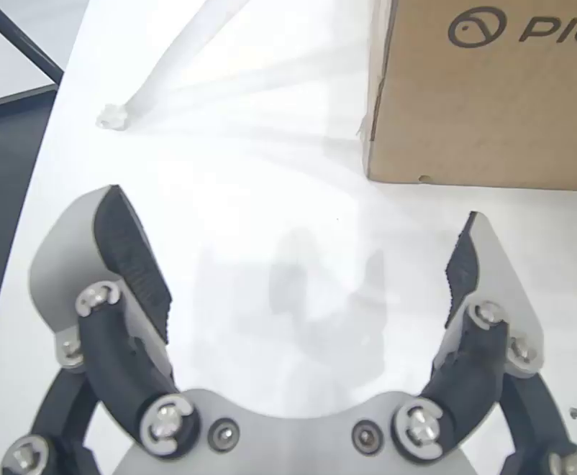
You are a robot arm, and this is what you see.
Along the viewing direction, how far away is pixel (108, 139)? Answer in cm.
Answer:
It's roughly 28.8cm from the lens.
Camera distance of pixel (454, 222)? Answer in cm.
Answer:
I'd say 22.7cm.
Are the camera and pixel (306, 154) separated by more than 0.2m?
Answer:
yes
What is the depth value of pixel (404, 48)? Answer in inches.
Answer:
Somewhere near 4.8in.
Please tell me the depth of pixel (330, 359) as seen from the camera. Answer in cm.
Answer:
About 21.9cm.
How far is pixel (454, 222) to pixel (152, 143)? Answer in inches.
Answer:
9.5in
